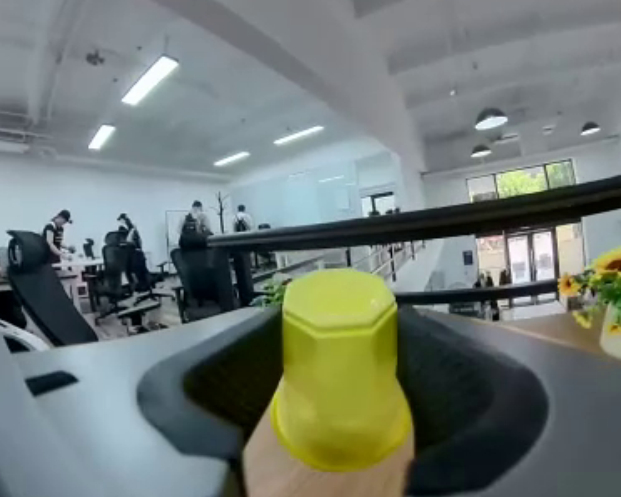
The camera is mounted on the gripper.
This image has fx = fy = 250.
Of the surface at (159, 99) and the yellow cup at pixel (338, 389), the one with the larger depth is the surface at (159, 99).
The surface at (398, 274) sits 3.4 m from the camera.
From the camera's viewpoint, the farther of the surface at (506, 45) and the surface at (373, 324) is the surface at (506, 45).
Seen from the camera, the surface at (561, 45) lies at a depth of 2.1 m.
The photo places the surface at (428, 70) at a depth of 3.4 m.
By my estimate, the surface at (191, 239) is 2.3 m from the camera.
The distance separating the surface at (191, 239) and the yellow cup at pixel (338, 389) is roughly 2.5 m.
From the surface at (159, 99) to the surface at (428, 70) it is 4.8 m.
